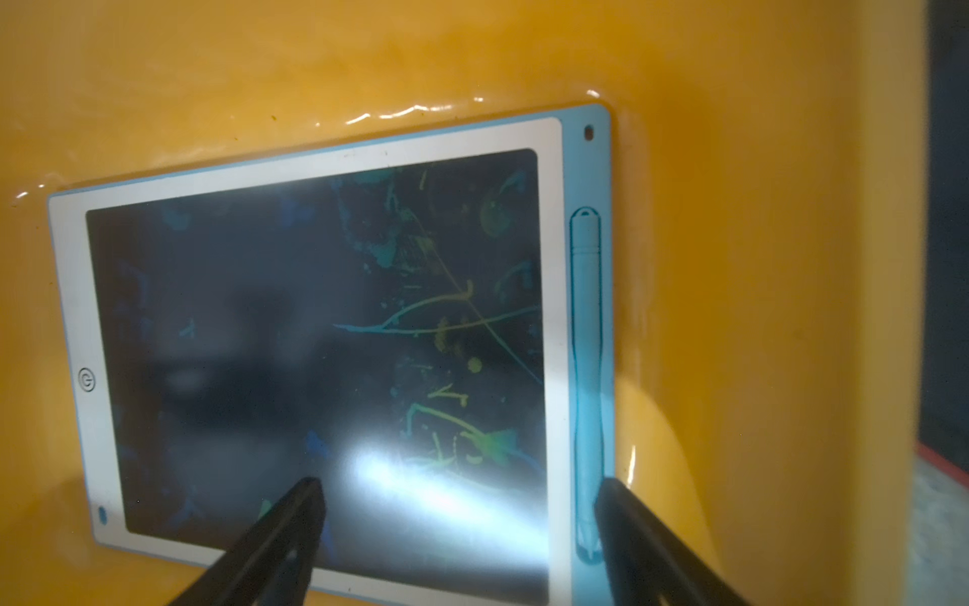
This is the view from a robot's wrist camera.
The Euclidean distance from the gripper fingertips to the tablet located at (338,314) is 71 millimetres.
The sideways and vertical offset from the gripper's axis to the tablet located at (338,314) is 47 millimetres left and 29 millimetres up.
